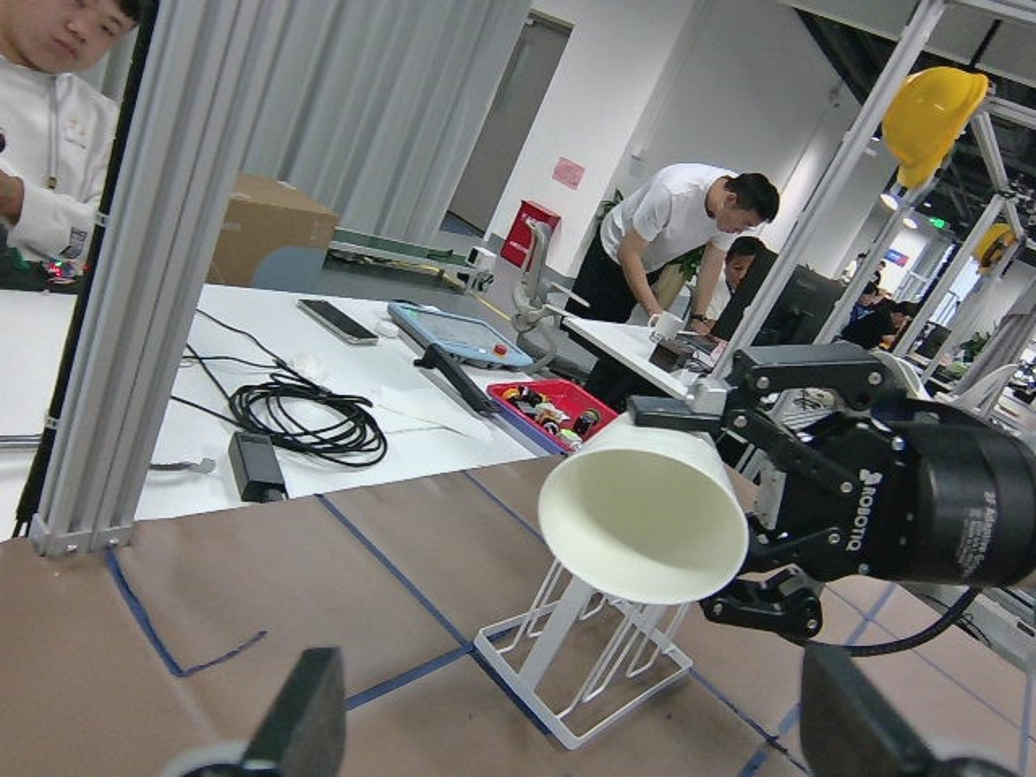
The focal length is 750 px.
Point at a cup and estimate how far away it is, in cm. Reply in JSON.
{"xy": [641, 517], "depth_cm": 33.4}
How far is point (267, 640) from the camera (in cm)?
59.4
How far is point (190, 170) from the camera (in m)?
0.48
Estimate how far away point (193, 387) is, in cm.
103.3
